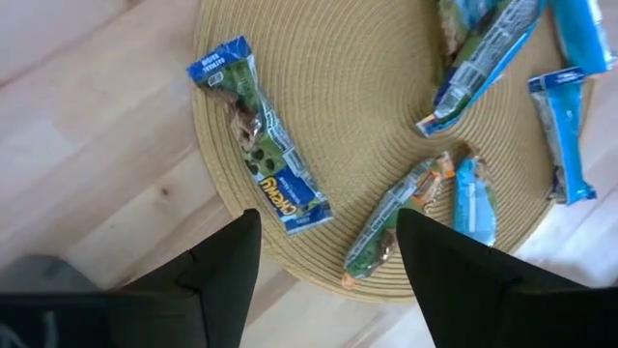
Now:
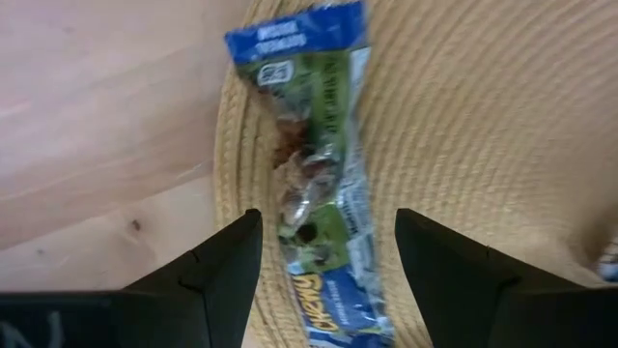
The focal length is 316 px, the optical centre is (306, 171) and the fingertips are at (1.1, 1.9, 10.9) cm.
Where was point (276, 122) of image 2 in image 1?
[224, 101]
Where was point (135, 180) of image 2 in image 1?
[157, 164]
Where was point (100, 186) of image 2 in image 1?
[140, 173]
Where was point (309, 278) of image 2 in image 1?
[269, 180]
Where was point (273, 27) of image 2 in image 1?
[207, 58]
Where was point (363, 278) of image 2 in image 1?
[298, 173]
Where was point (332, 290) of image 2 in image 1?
[283, 183]
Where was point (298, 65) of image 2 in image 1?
[225, 71]
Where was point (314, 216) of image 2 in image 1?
[260, 146]
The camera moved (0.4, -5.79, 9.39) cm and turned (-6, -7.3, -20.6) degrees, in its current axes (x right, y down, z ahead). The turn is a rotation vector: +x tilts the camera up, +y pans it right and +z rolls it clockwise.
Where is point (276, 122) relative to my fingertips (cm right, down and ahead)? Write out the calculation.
Match in image 1: (224, 101)
Lens distortion: small
Without the rotation = (224, 101) rotated by (6, 7.3, 20.6) degrees = (299, 50)
Parallax in y = 50 - 122 = -72 px
Pixels from centre = 50 - 171 = -121 px
Depth = (focal length × move down - pixels from centre × move ahead) / parallax = (316 × (-5.79) - (-121) × 9.39) / (-72) = (-1829.64 - (-1136.19)) / (-72) = -693.45 / (-72) = 9.6 cm
Right of the camera = (x - centre x) × depth / focal length = (276 - 306) × 9.6 / 316 = -0.9 cm
Down from the camera = (y - centre y) × depth / focal length = (122 - 171) × 9.6 / 316 = -1.5 cm
Offset = (right, down, depth) - fingertips = (-0.9, -1.5, 9.6) - (1.1, 1.9, 10.9) = (-2.0, -3.4, -1.3) cm
Between the fingers? no
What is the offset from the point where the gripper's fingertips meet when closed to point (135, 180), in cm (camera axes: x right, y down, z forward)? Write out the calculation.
Match in image 1: (157, 164)
Lens distortion: small
Without the rotation = (157, 164) rotated by (6, 7.3, 20.6) degrees = (218, 89)
Parallax in y = 89 - 180 = -91 px
Pixels from centre = 89 - 171 = -82 px
Depth = (focal length × move down - pixels from centre × move ahead) / parallax = (316 × (-5.79) - (-82) × 9.39) / (-91) = (-1829.64 - (-769.98)) / (-91) = -1059.66 / (-91) = 11.6 cm
Right of the camera = (x - centre x) × depth / focal length = (135 - 306) × 11.6 / 316 = -6.3 cm
Down from the camera = (y - centre y) × depth / focal length = (180 - 171) × 11.6 / 316 = 0.3 cm
Offset = (right, down, depth) - fingertips = (-6.3, 0.3, 11.6) - (1.1, 1.9, 10.9) = (-7.4, -1.6, 0.7) cm
Between the fingers? no
